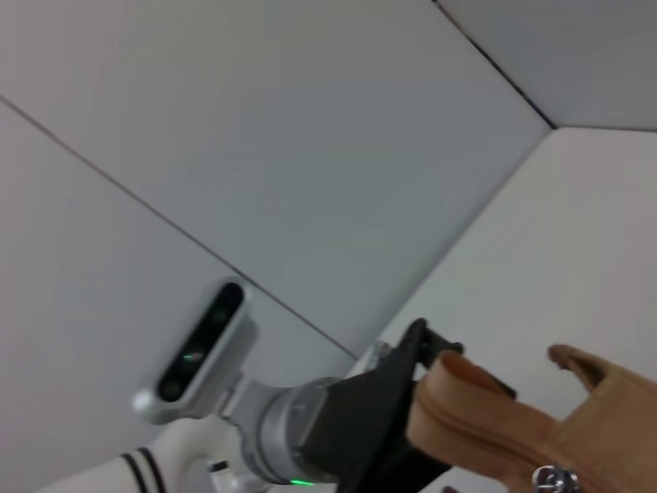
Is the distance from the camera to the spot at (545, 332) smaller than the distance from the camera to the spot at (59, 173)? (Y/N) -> Y.
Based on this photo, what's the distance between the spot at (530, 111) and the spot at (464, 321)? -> Approx. 31.8 centimetres.
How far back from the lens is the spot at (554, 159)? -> Approx. 77.4 centimetres.
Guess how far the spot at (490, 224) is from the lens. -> Approx. 79.1 centimetres.
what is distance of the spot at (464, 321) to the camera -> Approx. 69.8 centimetres.
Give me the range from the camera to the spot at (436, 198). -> Approx. 82.9 centimetres.
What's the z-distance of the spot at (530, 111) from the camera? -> Approx. 83.2 centimetres.
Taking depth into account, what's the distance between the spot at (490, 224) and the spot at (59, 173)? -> Approx. 51.7 centimetres.
